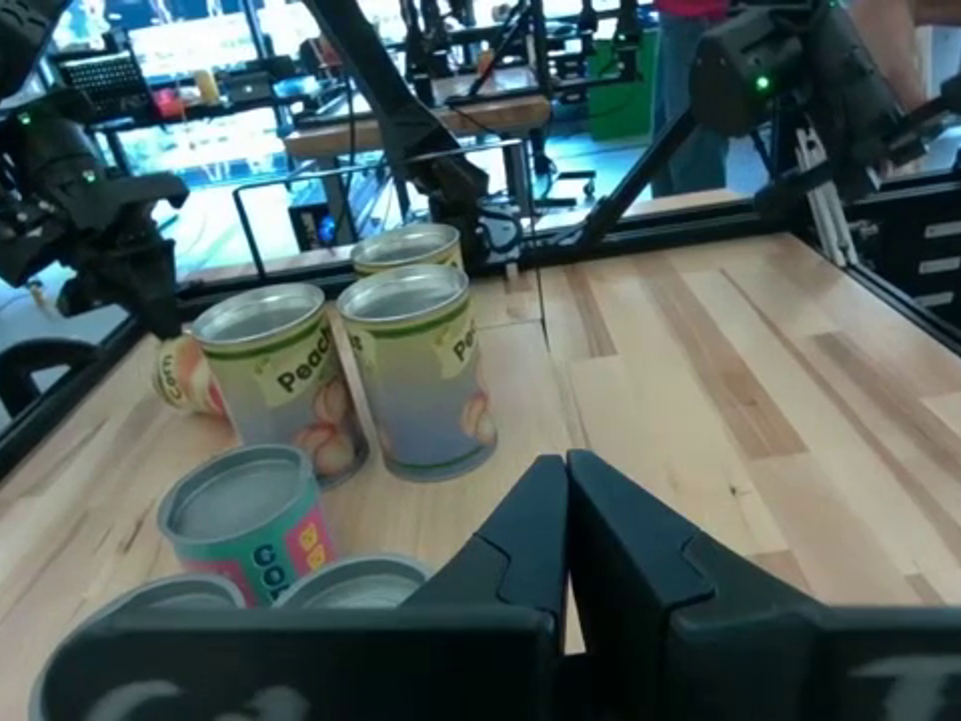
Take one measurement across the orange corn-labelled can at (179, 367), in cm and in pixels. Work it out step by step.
Physical size: about 6.1 cm
Edge pixels: (171, 341), (194, 411)
Size in the image = sqrt((194 - 171)^2 + (411 - 341)^2) = 74 px
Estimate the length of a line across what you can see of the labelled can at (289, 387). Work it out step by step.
Physical size: about 6.0 cm
Edge pixels: (227, 407), (342, 372)
Size in the image = sqrt((342 - 227)^2 + (407 - 372)^2) = 120 px
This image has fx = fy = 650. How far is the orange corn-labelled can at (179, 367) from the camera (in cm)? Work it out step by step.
Depth = focal length * physical size / size in the image = 650 * 6.1 / 74 = 53.6 cm
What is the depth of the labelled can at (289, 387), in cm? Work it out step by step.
Depth = focal length * physical size / size in the image = 650 * 6.0 / 120 = 32.5 cm
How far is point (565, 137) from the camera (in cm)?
367.7
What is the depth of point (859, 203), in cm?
70.5
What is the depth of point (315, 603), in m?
0.217
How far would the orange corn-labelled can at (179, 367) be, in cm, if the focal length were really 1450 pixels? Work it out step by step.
Depth = focal length * physical size / size in the image = 1450 * 6.1 / 74 = 119.5 cm
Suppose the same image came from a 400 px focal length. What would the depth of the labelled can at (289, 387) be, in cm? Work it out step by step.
Depth = focal length * physical size / size in the image = 400 * 6.0 / 120 = 20.0 cm
